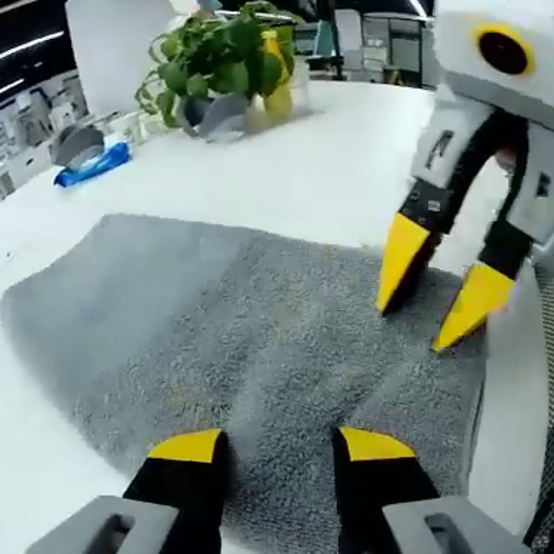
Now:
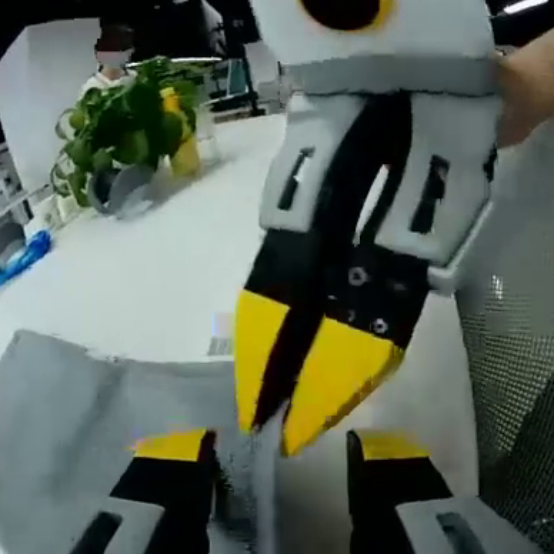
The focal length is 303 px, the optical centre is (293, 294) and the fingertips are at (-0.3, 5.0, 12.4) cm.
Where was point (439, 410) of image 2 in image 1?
[515, 356]
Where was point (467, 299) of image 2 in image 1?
[544, 272]
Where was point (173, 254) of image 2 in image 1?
[272, 177]
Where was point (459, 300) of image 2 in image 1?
[537, 272]
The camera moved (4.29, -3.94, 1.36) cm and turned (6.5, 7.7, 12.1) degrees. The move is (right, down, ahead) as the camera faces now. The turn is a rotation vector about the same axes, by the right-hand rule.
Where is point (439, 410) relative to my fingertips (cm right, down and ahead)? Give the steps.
Match in image 1: (515, 356)
Lens distortion: too large to triangulate
Depth ≈ 15.0 cm
Right of the camera ≈ 8.4 cm
Down from the camera ≈ 6.7 cm
Offset = (right, down, depth) − fingertips = (8.4, 6.7, 15.0) − (-0.3, 5.0, 12.4) = (8.7, 1.7, 2.6) cm
Between the fingers? no
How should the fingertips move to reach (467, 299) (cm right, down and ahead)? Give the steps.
Match in image 1: (544, 272)
Lens distortion: too large to triangulate
Depth ≈ 20.6 cm
Right of the camera ≈ 13.5 cm
Down from the camera ≈ 0.4 cm
Offset = (right, down, depth) − fingertips = (13.5, 0.4, 20.6) − (-0.3, 5.0, 12.4) = (13.8, -4.6, 8.2) cm
Between the fingers? no
